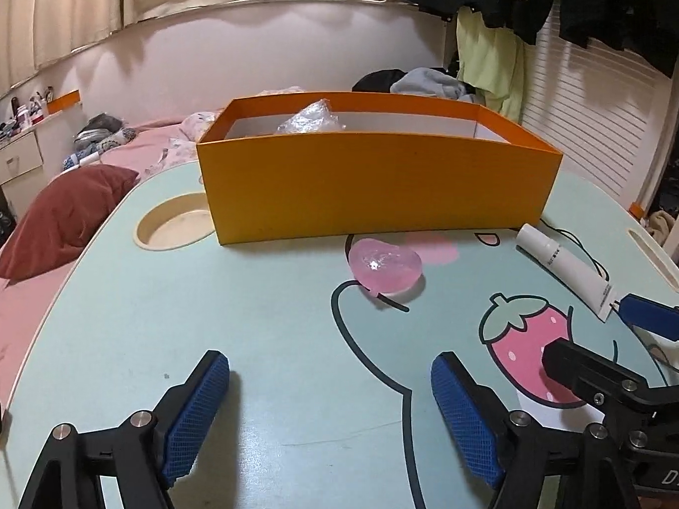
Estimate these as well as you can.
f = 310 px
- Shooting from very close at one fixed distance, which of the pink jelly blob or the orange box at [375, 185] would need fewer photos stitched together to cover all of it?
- the pink jelly blob
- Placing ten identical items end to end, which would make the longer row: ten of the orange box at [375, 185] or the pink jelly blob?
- the orange box
